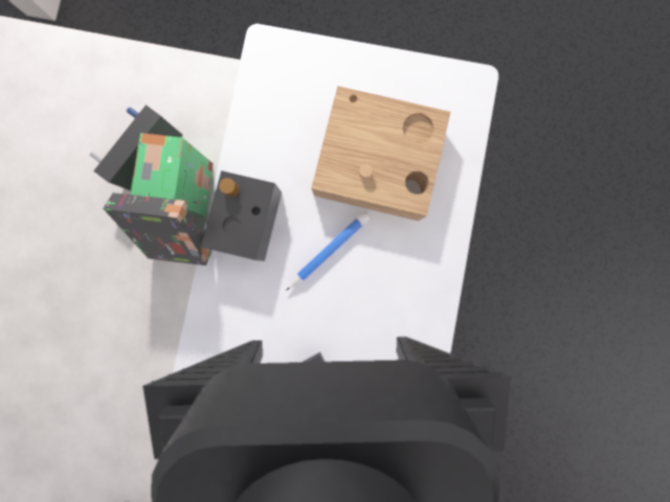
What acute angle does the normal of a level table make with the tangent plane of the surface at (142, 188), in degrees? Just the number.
90
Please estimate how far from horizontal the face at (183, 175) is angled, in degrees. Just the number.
89
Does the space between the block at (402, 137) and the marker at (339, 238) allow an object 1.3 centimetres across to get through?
no
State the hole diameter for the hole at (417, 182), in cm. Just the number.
3.0
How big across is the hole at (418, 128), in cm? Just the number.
3.9
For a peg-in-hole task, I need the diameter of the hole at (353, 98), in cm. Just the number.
1.1
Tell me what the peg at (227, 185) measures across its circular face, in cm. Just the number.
1.8
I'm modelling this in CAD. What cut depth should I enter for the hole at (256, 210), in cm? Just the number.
1.2
